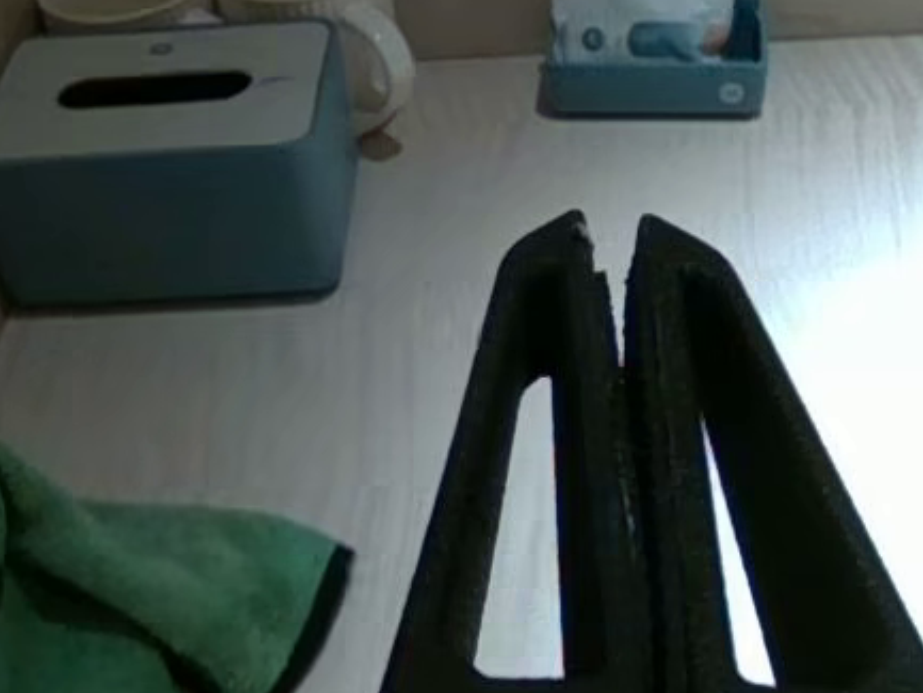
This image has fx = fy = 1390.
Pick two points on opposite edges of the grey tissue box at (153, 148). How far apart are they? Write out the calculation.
Physical size ~ 13.0 cm
Endpoints: (146, 32), (163, 300)
Size in the image = sqrt((163 - 146)**2 + (300 - 32)**2) = 269 px
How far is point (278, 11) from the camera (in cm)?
68.4
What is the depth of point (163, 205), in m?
0.615
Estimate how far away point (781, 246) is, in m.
0.663
